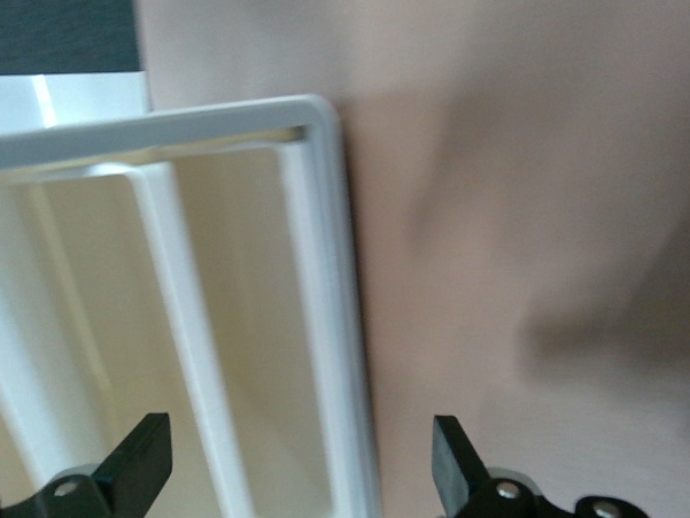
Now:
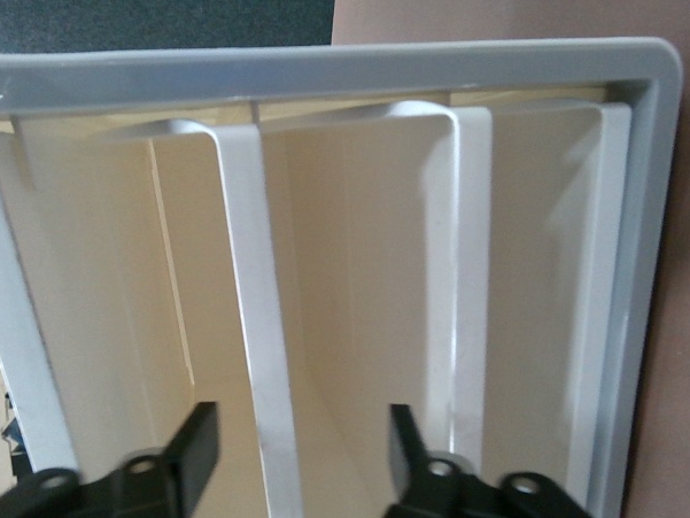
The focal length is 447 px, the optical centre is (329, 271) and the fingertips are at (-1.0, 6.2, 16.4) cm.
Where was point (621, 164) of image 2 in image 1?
[313, 185]
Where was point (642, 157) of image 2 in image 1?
[321, 179]
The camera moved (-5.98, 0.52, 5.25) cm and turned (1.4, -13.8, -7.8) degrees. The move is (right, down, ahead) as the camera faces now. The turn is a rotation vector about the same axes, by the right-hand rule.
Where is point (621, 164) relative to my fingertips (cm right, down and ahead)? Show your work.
In image 1: (313, 185)
Lens distortion: small
Without the rotation = (313, 185) rotated by (-1.4, 13.8, 7.8) degrees = (433, 200)
Shift in x = 433 - 621 = -188 px
Pixels from centre = 433 - 329 = 104 px
Depth = (focal length × move right - pixels from centre × move ahead) / shift = (447 × (-5.98) - 104 × 5.25) / (-188) = (-2673.06 - 546) / (-188) = -3219.06 / (-188) = 17.1 cm
Right of the camera = (x - centre x) × depth / focal length = (621 - 329) × 17.1 / 447 = 11.2 cm
Down from the camera = (y - centre y) × depth / focal length = (164 - 271) × 17.1 / 447 = -4.1 cm
Offset = (right, down, depth) - fingertips = (11.2, -4.1, 17.1) - (-1.0, 6.2, 16.4) = (12.2, -10.3, 0.7) cm
If I closed now, would that point be between the fingertips? no
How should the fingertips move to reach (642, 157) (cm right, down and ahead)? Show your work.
In image 1: (321, 179)
Lens distortion: small
Without the rotation = (321, 179) rotated by (-1.4, 13.8, 7.8) degrees = (442, 195)
Shift in x = 442 - 642 = -200 px
Pixels from centre = 442 - 329 = 113 px
Depth = (focal length × move right - pixels from centre × move ahead) / shift = (447 × (-5.98) - 113 × 5.25) / (-200) = (-2673.06 - 593.25) / (-200) = -3266.31 / (-200) = 16.3 cm
Right of the camera ≈ 11.6 cm
Down from the camera ≈ -4.2 cm
Offset = (right, down, depth) - fingertips = (11.6, -4.2, 16.3) - (-1.0, 6.2, 16.4) = (12.6, -10.4, -0.1) cm
If I closed now, would that point be between the fingertips? no
